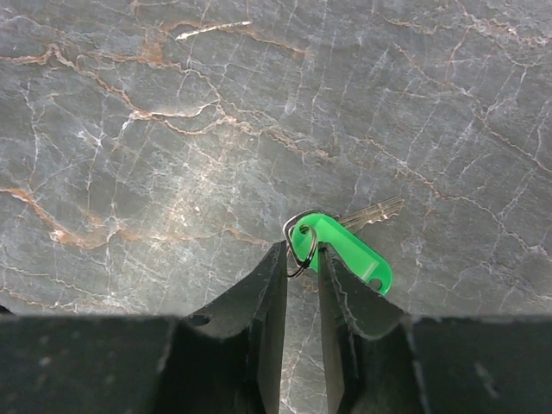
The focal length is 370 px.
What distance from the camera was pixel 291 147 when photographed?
0.534 ft

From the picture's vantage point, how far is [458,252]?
0.15 metres

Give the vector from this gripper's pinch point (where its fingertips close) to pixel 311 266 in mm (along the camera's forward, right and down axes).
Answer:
(12, 5, 8)

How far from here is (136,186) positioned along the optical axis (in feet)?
0.56

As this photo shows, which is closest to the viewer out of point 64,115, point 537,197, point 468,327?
point 468,327

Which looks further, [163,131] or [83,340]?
[163,131]

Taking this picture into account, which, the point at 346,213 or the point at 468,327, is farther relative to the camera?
the point at 346,213

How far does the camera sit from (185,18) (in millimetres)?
167

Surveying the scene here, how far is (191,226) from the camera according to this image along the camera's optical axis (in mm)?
170

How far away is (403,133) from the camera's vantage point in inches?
6.15

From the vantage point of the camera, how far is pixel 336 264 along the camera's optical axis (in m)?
0.12

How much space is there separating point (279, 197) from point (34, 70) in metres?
0.12

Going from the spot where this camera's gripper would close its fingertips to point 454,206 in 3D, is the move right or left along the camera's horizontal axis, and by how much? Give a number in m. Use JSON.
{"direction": "right", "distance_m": 0.066}

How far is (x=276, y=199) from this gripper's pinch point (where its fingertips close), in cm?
2.7

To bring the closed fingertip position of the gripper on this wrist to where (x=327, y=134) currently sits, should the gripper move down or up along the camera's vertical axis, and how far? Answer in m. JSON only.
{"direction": "up", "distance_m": 0.049}

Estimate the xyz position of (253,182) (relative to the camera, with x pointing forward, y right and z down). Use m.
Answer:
(0.165, -0.010, -0.011)

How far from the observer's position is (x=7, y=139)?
17.9 cm

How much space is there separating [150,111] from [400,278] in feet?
0.43

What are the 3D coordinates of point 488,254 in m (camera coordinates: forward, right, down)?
(0.153, 0.092, 0.021)

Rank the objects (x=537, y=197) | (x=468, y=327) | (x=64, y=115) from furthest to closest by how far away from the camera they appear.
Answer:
(x=64, y=115), (x=537, y=197), (x=468, y=327)

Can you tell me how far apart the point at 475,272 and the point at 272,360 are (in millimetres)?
112

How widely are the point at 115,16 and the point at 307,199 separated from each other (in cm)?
11.8

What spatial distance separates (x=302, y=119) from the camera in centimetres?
16.2

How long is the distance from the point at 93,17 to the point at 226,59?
0.06m

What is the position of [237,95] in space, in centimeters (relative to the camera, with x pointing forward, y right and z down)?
(16.5, -1.6, -4.9)

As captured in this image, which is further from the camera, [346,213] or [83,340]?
[346,213]

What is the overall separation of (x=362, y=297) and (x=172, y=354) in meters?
0.06
